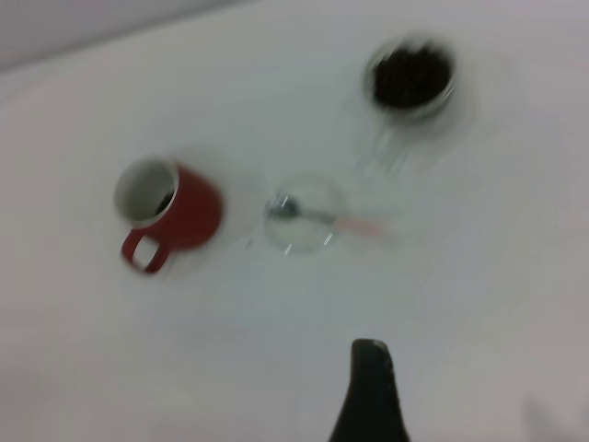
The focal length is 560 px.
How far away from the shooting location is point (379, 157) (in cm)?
55.3

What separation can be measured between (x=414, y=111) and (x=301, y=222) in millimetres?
152

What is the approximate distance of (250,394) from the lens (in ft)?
1.742

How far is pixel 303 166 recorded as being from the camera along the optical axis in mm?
583

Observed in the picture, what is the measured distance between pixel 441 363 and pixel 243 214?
24.8 centimetres

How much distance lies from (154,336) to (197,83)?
30.2 centimetres

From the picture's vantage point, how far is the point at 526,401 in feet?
1.442

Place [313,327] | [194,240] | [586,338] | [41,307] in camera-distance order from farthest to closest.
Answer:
1. [41,307]
2. [194,240]
3. [313,327]
4. [586,338]

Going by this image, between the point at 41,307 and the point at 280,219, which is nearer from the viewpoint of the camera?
the point at 280,219

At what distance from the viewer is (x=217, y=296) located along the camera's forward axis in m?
0.575

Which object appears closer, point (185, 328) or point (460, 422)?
point (460, 422)

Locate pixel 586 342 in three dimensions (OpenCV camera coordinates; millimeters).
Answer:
(229, 89, 436)

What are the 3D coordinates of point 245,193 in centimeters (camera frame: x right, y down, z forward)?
(-4.8, -3.5, 59.9)

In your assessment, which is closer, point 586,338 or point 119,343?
point 586,338

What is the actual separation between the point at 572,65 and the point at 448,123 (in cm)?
11.7

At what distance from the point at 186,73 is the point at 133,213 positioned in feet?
0.740

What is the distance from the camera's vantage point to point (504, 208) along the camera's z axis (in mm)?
492

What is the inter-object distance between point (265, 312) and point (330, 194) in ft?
0.440

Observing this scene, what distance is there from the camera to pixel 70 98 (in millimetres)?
752

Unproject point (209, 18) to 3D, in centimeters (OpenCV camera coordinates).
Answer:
(-10.0, -25.8, 70.1)

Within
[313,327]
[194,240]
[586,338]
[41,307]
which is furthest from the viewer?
[41,307]

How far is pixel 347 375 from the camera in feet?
1.645

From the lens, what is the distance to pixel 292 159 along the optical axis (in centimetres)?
59.1
